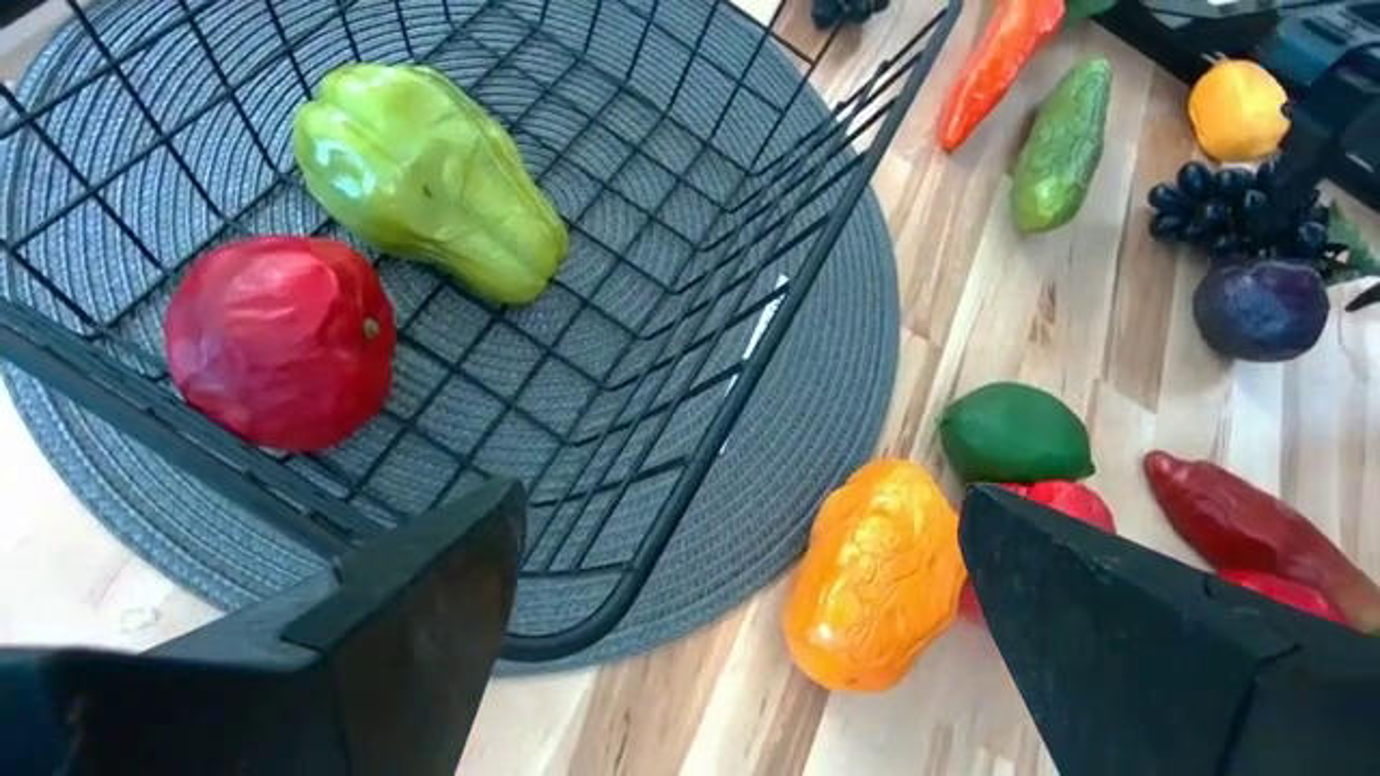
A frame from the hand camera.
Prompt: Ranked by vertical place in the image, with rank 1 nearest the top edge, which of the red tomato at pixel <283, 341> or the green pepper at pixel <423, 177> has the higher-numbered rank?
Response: the red tomato

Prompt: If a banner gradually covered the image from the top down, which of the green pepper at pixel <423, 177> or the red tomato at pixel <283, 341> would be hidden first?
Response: the green pepper

